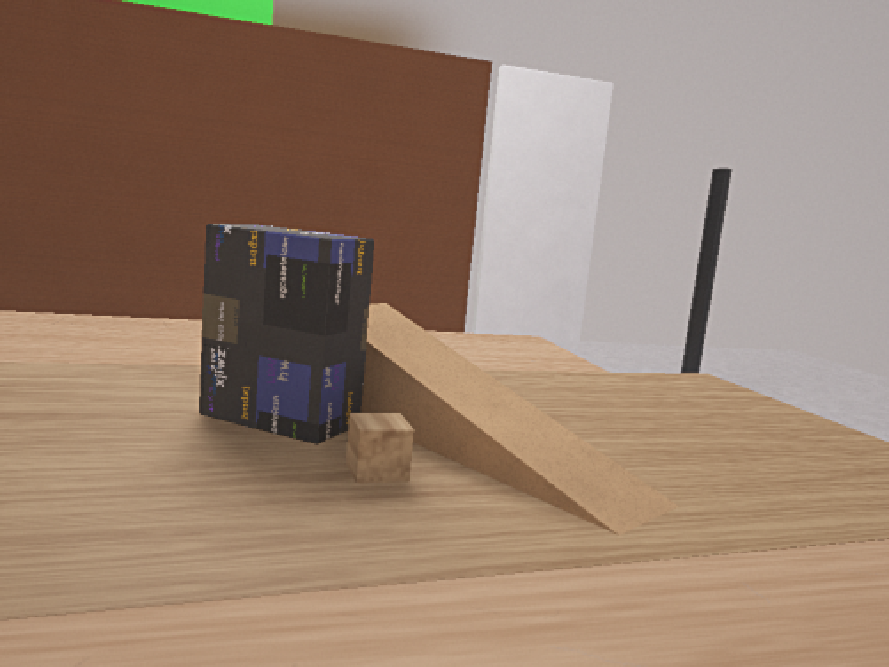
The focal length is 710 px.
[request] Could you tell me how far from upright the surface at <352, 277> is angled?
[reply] 0°
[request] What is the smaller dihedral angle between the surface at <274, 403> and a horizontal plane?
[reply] 90°
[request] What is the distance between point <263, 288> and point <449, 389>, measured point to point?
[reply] 0.093 m
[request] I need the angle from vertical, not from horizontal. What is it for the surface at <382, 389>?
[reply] 0°
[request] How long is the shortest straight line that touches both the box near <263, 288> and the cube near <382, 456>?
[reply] 0.023 m
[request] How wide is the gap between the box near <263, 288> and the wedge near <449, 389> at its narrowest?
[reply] 0.007 m
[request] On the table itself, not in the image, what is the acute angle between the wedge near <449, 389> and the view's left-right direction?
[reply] 46°
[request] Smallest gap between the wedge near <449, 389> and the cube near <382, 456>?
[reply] 0.023 m
